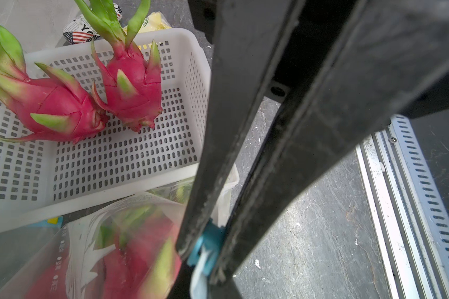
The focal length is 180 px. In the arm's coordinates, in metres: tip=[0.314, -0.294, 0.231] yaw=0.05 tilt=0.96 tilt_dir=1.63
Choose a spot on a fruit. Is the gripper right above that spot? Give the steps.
Fruit: at (132, 76)
Going straight down, the gripper lands at: (206, 234)
Offset right in the image ≈ -0.117 m
Offset up in the image ≈ 0.208 m
Image right, in the arm's axes = (cos(yaw), sin(yaw)) = (cos(0.05), sin(0.05)) = (0.999, 0.050)
Image up, in the arm's axes = (-sin(yaw), cos(yaw)) = (-0.050, 0.999)
Move = offset right * image right + offset up * image up = -0.117 * (0.999, 0.050) + 0.208 * (-0.050, 0.999) = (-0.127, 0.202) m
New position = tip + move = (0.314, -0.294) + (-0.127, 0.202) = (0.187, -0.092) m
Length of the move = sqrt((-0.127)^2 + 0.202^2) = 0.239 m
Lined up (within 0.02 m)? 0.239 >= 0.02, so no
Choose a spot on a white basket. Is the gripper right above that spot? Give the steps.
White basket: at (26, 183)
Going straight down, the gripper lands at: (206, 234)
Offset right in the image ≈ -0.289 m
Offset up in the image ≈ 0.069 m
Image right, in the arm's axes = (cos(yaw), sin(yaw)) = (cos(0.05), sin(0.05)) = (0.999, 0.050)
Image up, in the arm's axes = (-sin(yaw), cos(yaw)) = (-0.050, 0.999)
Move = offset right * image right + offset up * image up = -0.289 * (0.999, 0.050) + 0.069 * (-0.050, 0.999) = (-0.292, 0.054) m
New position = tip + move = (0.314, -0.294) + (-0.292, 0.054) = (0.022, -0.240) m
Length of the move = sqrt((-0.292)^2 + 0.054^2) = 0.297 m
Lined up (within 0.02 m)? 0.297 >= 0.02, so no
